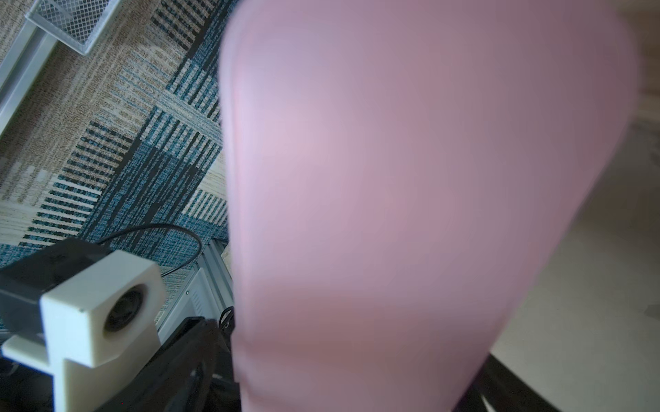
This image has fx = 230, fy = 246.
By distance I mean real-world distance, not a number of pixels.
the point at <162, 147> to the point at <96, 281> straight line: 18.5 inches
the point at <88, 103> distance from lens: 15.0 inches
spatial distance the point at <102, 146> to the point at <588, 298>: 27.9 inches
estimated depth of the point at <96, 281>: 3.7 inches
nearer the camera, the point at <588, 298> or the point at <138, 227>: the point at <588, 298>
